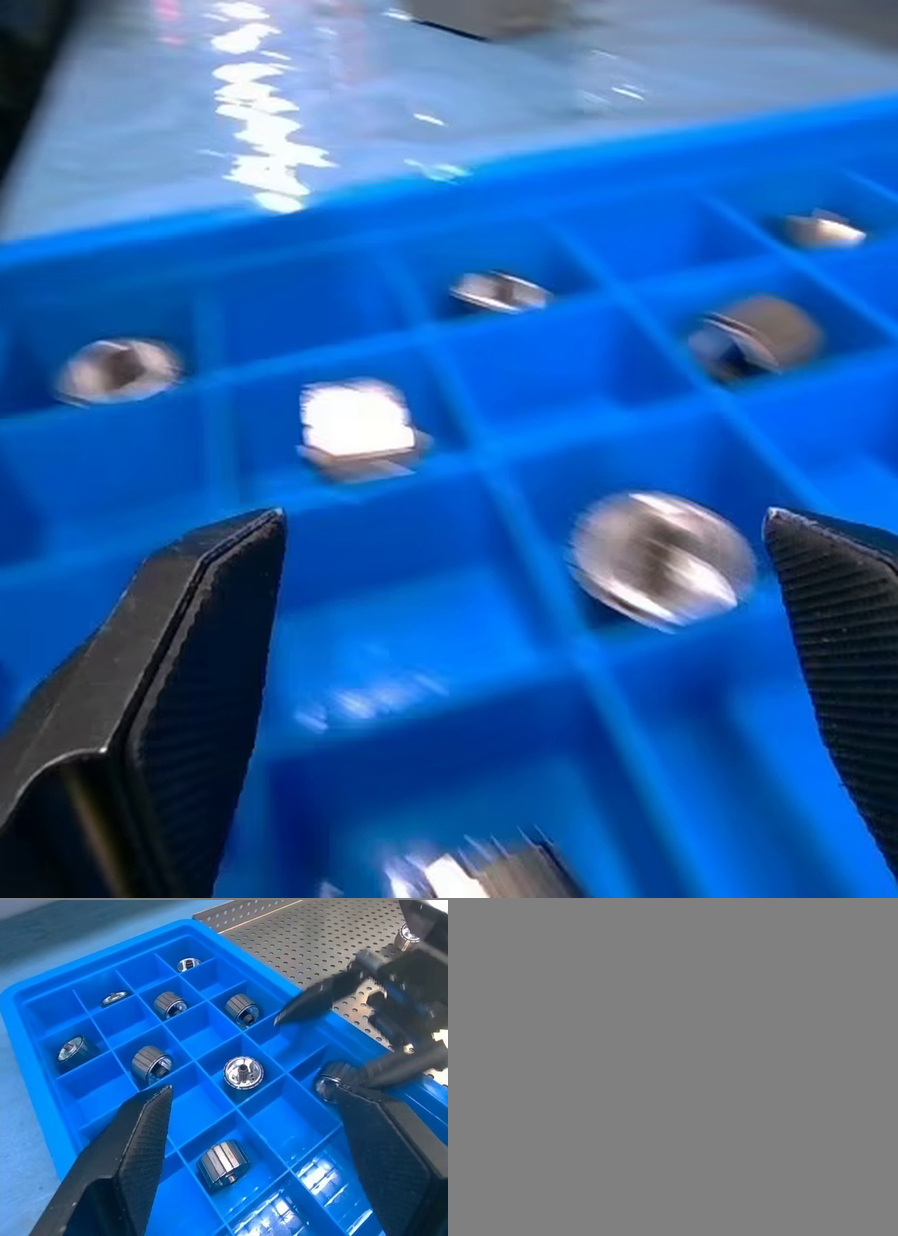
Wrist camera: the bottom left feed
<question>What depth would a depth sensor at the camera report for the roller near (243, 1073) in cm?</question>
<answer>22.7 cm</answer>
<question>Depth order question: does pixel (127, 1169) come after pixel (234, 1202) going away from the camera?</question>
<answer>No</answer>
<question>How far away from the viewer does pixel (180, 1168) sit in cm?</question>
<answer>20.2 cm</answer>
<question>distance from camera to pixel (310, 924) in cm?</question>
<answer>43.2 cm</answer>
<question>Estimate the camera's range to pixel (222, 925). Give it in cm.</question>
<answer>42.5 cm</answer>
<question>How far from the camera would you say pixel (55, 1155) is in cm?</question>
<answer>16.6 cm</answer>
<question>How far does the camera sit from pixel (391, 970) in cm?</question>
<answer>16.7 cm</answer>
